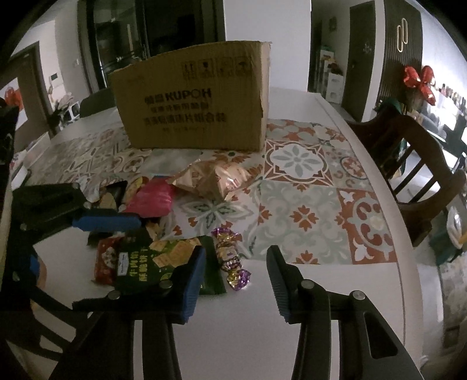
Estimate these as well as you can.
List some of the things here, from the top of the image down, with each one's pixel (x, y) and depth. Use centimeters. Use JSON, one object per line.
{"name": "cardboard box", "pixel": [213, 95], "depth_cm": 18.8}
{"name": "brown wooden chair", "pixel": [368, 132], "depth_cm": 40.7}
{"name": "shiny gold snack wrapper", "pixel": [219, 181], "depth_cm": 15.8}
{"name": "patterned table runner", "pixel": [311, 197], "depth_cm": 18.6}
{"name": "small red snack packet", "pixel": [154, 199], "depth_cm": 16.2}
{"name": "green snack packet", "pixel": [143, 262], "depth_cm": 12.1}
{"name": "small red snack packet", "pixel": [105, 268], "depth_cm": 11.9}
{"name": "purple gold wrapped candy", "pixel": [237, 279], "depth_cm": 12.2}

